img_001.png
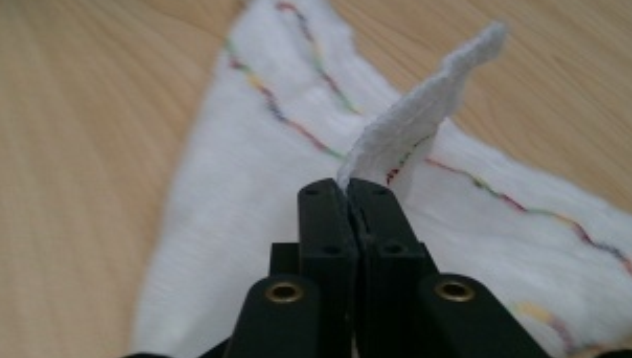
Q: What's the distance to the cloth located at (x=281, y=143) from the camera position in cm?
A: 19.5 centimetres.
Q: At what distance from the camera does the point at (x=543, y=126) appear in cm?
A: 23.0 centimetres.
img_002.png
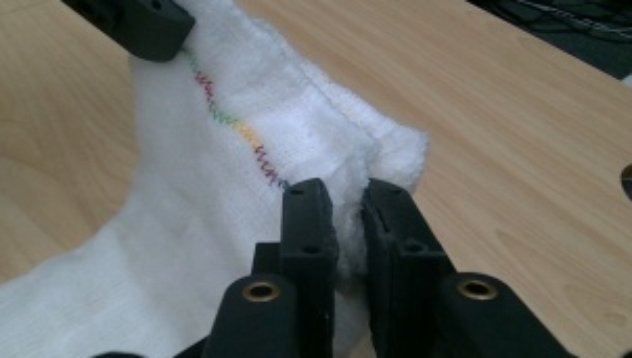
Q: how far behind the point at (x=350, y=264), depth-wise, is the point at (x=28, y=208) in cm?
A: 12.5 centimetres.
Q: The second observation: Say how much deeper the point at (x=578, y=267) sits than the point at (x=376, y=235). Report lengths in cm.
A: 13.9 centimetres.
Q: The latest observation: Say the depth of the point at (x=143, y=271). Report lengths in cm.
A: 19.6 centimetres.
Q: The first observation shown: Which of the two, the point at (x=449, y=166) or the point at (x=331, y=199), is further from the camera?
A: The point at (x=449, y=166).
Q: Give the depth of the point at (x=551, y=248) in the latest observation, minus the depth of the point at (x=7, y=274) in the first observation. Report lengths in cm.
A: 7.3 centimetres.
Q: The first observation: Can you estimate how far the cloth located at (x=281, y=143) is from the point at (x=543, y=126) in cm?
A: 13.4 centimetres.
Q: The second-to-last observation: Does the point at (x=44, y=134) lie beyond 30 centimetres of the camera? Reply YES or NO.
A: NO.
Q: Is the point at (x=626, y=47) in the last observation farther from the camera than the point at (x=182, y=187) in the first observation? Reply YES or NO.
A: YES.
